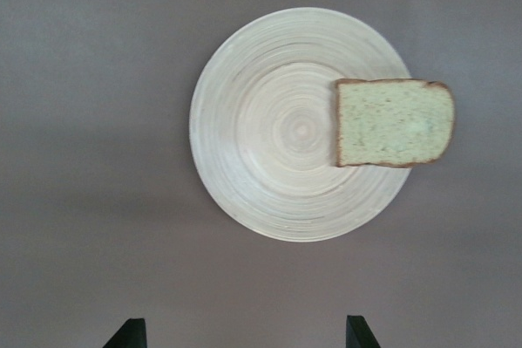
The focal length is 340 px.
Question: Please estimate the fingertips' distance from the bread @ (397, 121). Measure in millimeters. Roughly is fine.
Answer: Roughly 353mm

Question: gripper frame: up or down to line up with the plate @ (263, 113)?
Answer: Up

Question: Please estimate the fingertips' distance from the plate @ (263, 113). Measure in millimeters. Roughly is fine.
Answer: Roughly 348mm

